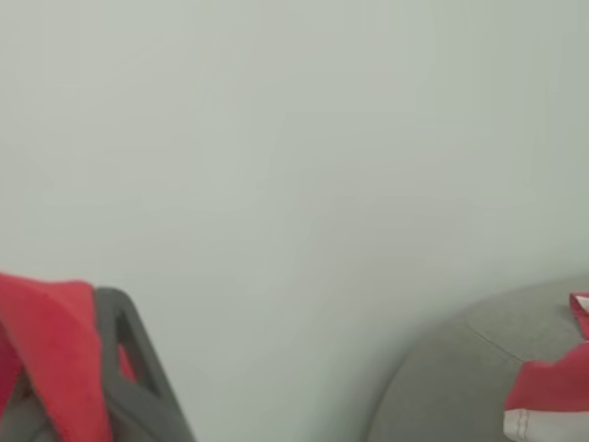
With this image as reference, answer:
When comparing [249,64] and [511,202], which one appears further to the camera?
[511,202]

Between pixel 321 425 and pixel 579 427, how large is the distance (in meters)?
0.265

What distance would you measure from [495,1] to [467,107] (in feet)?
0.297

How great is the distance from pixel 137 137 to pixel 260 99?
0.334 feet

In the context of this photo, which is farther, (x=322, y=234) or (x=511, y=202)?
(x=511, y=202)

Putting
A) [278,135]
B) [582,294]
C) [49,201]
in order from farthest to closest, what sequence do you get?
[582,294] > [278,135] > [49,201]

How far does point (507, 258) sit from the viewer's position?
0.747m

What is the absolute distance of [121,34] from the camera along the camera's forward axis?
38.5 cm

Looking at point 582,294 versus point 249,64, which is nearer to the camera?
point 249,64

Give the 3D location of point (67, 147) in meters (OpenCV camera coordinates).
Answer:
(-0.151, -0.052, 0.390)

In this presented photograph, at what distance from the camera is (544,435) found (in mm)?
506

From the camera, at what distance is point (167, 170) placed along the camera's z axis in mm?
446

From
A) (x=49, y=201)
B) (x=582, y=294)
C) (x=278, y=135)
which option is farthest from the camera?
(x=582, y=294)

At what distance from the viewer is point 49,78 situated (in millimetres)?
366

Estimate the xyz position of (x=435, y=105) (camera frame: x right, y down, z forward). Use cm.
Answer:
(11.6, -9.8, 58.4)

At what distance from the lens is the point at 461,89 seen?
595 millimetres

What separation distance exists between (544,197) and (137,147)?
0.483 m

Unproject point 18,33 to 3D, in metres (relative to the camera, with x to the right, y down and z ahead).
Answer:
(-0.164, -0.118, 0.344)

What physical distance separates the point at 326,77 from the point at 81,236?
8.93 inches

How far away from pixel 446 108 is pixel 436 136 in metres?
0.025

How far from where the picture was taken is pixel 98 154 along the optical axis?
0.407 metres

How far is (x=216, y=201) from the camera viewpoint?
48.3 centimetres

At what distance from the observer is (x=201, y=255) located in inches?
19.44
